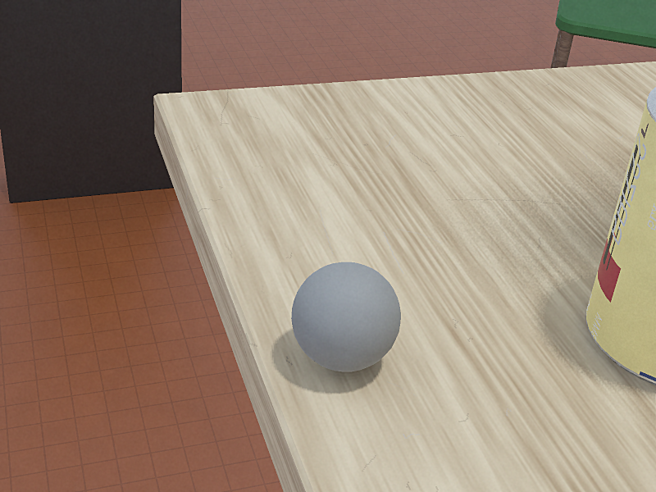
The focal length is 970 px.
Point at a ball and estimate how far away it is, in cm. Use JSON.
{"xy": [346, 316], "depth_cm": 35.7}
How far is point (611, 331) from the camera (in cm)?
39.4
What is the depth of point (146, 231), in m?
2.100
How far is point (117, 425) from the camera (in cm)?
161.8
